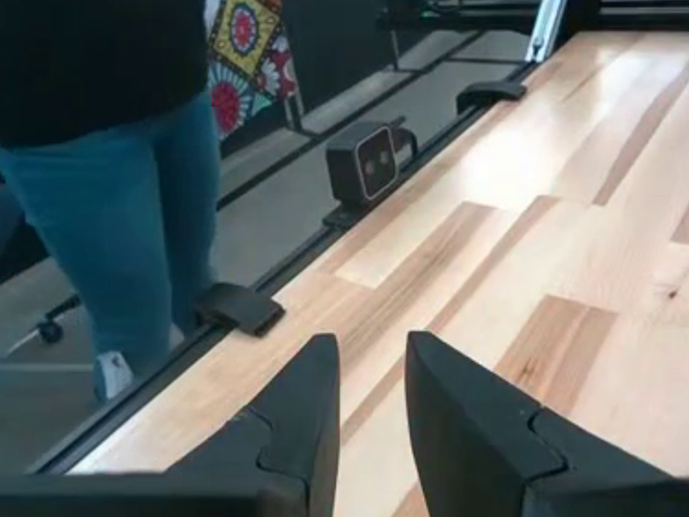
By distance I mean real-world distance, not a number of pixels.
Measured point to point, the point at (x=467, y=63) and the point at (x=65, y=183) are 3.116 meters apart.
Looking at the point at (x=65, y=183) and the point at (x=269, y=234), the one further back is the point at (x=269, y=234).
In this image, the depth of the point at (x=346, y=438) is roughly 0.269 meters.
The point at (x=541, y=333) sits 0.306 meters from the camera.
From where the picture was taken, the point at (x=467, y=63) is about 3.492 meters away.
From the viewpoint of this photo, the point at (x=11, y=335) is 1.800 meters away.
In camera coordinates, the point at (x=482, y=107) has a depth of 0.562 meters.
